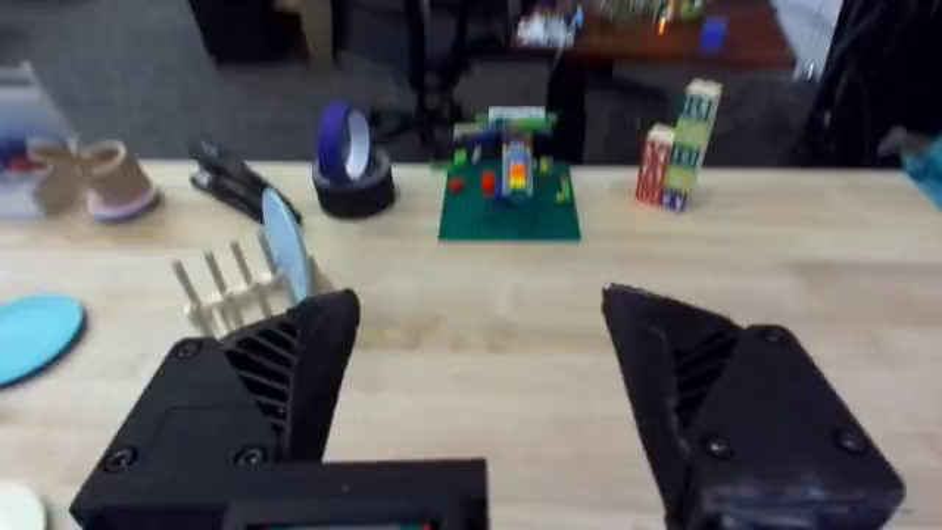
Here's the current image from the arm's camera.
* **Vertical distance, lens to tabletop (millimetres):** 390
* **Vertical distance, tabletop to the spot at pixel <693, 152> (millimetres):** 82
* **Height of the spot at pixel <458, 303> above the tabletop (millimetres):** 0
